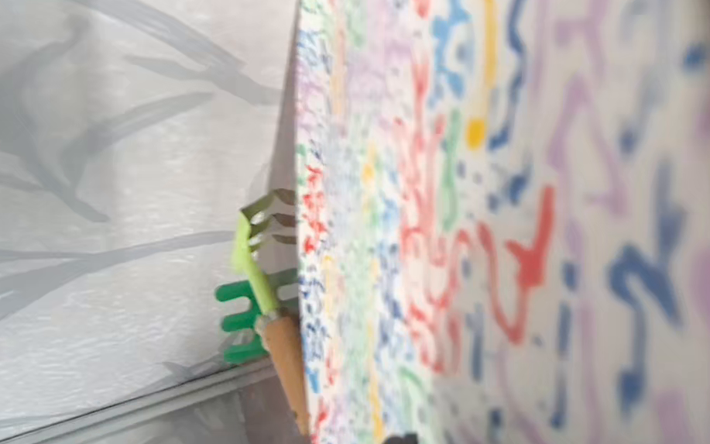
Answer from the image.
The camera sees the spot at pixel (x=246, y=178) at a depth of 53.7 cm.
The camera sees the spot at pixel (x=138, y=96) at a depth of 42.7 cm.
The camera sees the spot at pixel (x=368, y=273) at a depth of 17.8 cm.
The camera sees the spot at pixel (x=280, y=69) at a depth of 42.9 cm.
